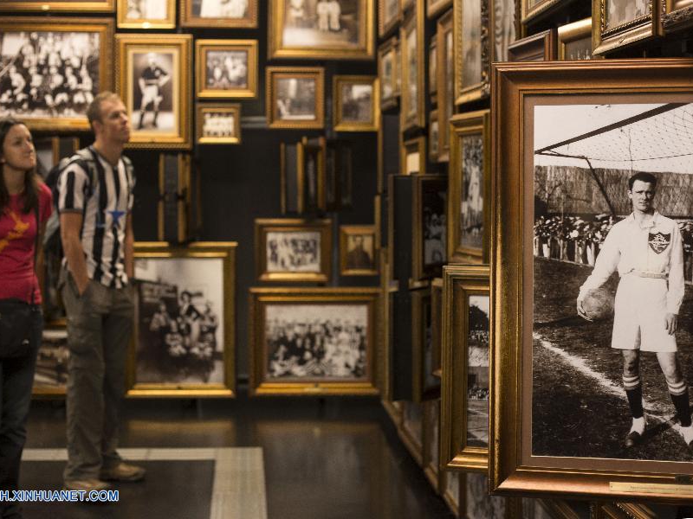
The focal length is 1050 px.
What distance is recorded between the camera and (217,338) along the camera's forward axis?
7514 mm

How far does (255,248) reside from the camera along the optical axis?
7.67m

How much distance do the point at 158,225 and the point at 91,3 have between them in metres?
1.65

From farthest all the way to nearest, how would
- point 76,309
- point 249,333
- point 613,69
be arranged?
point 249,333
point 76,309
point 613,69

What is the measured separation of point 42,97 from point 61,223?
104 inches

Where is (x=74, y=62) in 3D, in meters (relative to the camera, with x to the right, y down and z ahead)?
(-1.92, -1.39, 7.39)

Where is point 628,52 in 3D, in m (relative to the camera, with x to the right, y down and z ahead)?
(0.65, -0.48, 2.44)

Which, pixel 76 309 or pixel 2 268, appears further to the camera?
pixel 76 309

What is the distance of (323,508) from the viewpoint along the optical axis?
5034mm

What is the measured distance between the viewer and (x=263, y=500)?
16.8 ft

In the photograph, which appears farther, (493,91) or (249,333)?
(249,333)

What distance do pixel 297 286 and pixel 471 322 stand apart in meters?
4.28

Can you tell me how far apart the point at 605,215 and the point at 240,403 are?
19.7ft

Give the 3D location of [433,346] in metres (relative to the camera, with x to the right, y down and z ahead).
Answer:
(0.40, 0.40, 4.82)

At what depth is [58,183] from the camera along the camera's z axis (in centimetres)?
513

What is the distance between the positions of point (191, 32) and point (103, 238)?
113 inches

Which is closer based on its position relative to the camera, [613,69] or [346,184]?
[613,69]

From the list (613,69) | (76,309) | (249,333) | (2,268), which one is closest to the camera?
(613,69)

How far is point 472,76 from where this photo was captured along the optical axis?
4.22 metres

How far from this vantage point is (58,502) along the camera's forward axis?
5.10 metres

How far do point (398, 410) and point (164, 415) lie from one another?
1.77 meters

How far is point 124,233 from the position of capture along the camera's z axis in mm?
5408

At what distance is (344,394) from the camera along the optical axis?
7.50 m
